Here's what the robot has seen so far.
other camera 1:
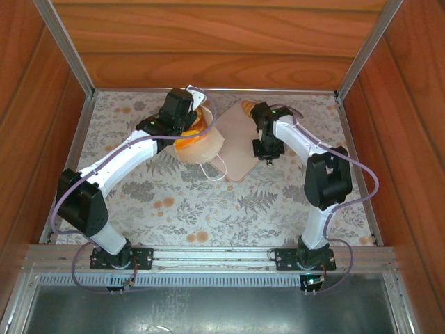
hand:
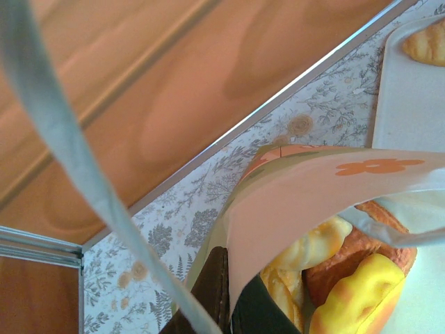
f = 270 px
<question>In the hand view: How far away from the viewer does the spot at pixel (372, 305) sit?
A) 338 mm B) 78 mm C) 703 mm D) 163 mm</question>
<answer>D) 163 mm</answer>
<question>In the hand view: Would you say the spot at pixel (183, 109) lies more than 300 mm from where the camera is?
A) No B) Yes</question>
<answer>B) Yes</answer>
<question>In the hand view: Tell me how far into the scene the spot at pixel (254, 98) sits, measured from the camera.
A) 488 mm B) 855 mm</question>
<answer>A) 488 mm</answer>
